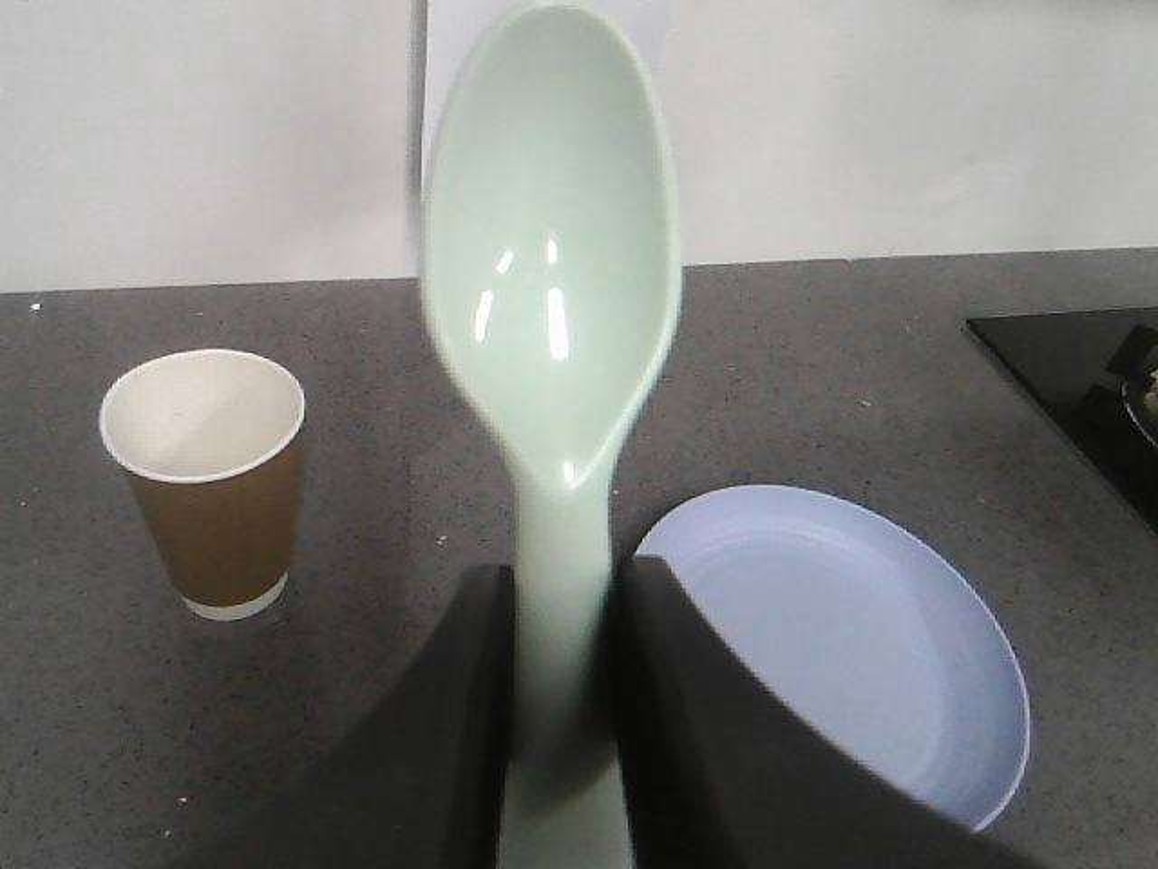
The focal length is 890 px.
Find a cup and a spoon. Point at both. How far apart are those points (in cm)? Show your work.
Cup: at (199, 424), depth ≈ 45.8 cm
Spoon: at (549, 239), depth ≈ 13.8 cm
Offset in the image plane ≈ 18.6 cm
Depth offset = 45.8 − 13.8 = 32.0 cm
Distance = √(offset in the image plane² + depth offset²) = √(18.6² + 32.0²) = 37.0 cm
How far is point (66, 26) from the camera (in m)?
0.54
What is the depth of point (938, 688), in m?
0.51
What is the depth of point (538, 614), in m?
0.12
